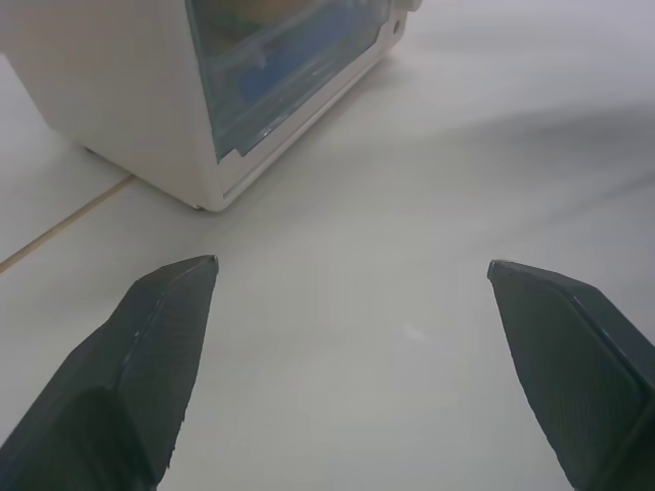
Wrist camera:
Query: Does the spot at pixel (150, 469) lie farther from the camera than the spot at pixel (150, 188)? Return JSON.
Result: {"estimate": false}
Query: Does the spot at pixel (114, 339) lie farther from the camera than the spot at pixel (394, 37)? Return JSON.
Result: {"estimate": false}
Query: Camera distance of the spot at pixel (560, 332) in meters? Return JSON.
Result: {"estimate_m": 0.073}
Query: I want to know how far the spot at pixel (560, 332) is from the spot at pixel (150, 469). [meters] Return JSON.
Result: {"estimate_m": 0.074}
Query: what's the real distance the spot at pixel (137, 474) to the spot at pixel (150, 188)
[meters] Return JSON.
Result: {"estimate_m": 0.282}
Query: Can you estimate how far the spot at pixel (114, 339) is from the spot at pixel (100, 471) in meters? Return JSON.
Result: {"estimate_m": 0.019}
Query: From where this photo was taken, how far away is the spot at pixel (100, 471) in meters? Return JSON.
Result: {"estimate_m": 0.059}
Query: So is the spot at pixel (137, 474) further from the camera than 0.028m, would you say? Return JSON.
Result: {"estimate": true}
